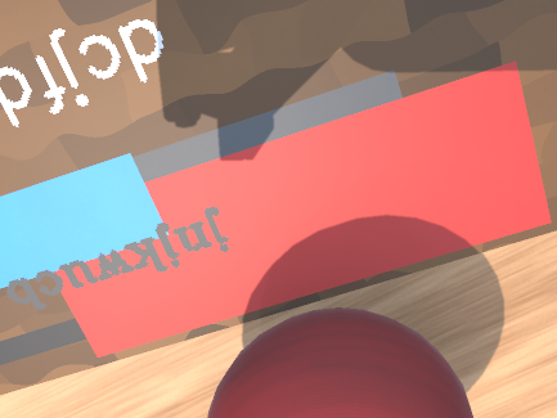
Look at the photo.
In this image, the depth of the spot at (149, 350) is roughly 233 millimeters.
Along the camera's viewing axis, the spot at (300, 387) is 173 millimeters out.
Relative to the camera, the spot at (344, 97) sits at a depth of 199 millimeters.
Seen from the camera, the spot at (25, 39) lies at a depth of 196 millimeters.
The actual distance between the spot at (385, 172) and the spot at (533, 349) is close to 77 millimeters.
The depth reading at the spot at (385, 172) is 207 millimeters.
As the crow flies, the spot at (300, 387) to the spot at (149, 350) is 75 millimeters.
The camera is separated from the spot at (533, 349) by 229 millimeters.
